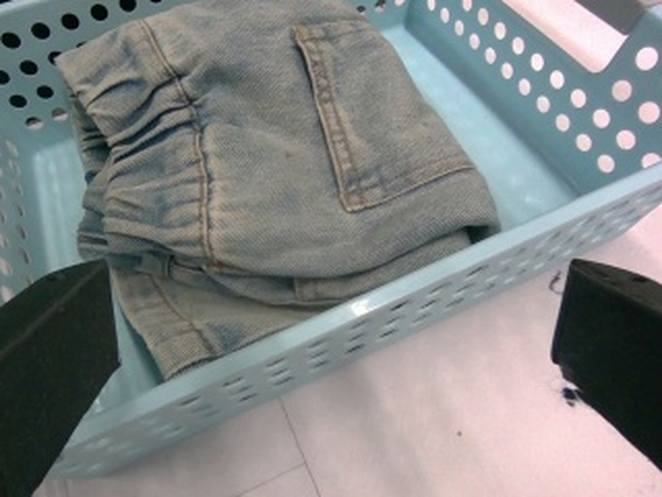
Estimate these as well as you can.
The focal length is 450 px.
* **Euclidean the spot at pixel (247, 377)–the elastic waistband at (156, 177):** 9 centimetres
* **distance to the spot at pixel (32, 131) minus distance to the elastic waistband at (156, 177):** 7 centimetres
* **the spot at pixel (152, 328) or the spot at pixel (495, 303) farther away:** The spot at pixel (495, 303)
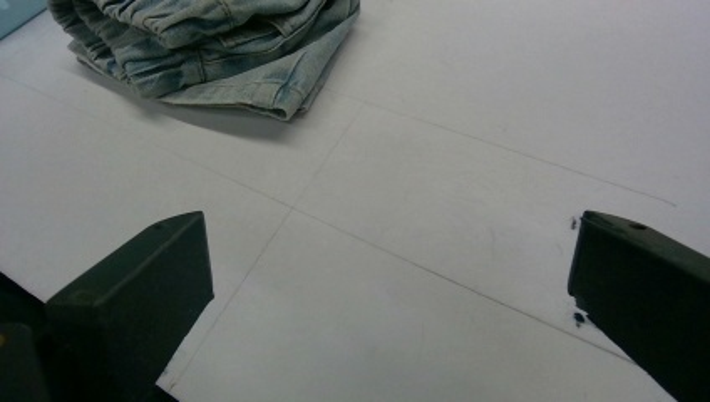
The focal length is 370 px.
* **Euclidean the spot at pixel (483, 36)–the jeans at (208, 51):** 20 centimetres
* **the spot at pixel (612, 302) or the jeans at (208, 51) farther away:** The jeans at (208, 51)
